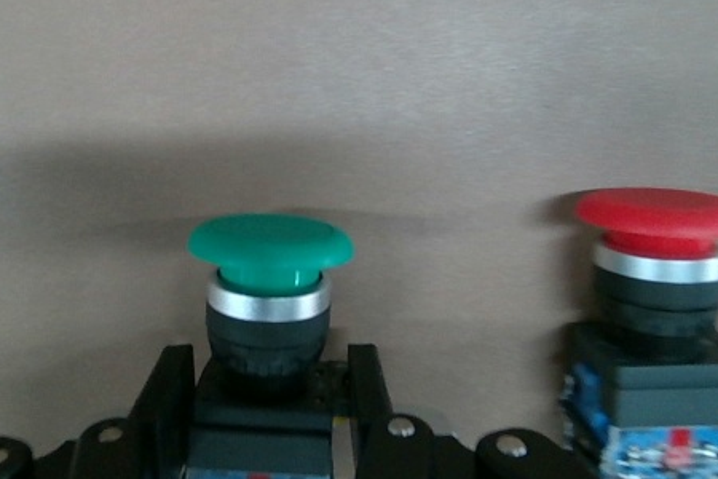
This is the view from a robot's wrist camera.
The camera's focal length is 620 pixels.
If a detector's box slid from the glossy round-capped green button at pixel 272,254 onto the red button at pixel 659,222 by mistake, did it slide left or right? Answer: Right.
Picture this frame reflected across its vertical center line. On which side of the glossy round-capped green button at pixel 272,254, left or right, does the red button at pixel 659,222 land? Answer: Left.
